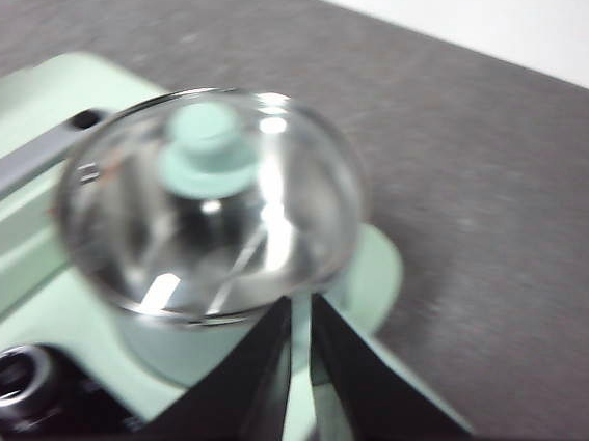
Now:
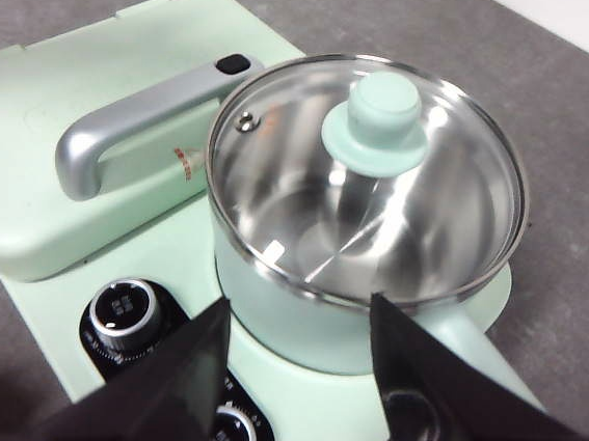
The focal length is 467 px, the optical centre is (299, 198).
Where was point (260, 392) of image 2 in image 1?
hidden
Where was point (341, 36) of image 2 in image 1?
[223, 70]
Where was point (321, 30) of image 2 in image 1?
[202, 68]
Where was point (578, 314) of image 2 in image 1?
[477, 281]
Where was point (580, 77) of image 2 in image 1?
[447, 66]
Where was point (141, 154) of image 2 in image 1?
[11, 224]
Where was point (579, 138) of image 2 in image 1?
[454, 121]
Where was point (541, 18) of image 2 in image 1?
[405, 20]
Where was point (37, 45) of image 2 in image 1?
out of view
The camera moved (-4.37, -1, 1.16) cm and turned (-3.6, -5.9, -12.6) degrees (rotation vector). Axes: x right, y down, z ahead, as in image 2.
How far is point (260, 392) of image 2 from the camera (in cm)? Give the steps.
Match in image 1: hidden, so can't triangulate
Estimated depth ~ 24.5 cm
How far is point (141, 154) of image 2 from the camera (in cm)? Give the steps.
Match in image 1: (11, 224)
Lens distortion: small
Corrected for the turn = (11, 224) rotated by (3.6, 5.9, 12.6) degrees = (77, 139)
Parallax in x = 77 - 141 = -64 px
Pixels from centre = 77 - 299 = -222 px
Depth = (focal length * move right - pixels from centre * move ahead) / parallax = (467 * (-4.37) - (-222) * 1.16) / (-64) = (-2040.79 - (-257.52)) / (-64) = -1783.27 / (-64) = 27.9 cm
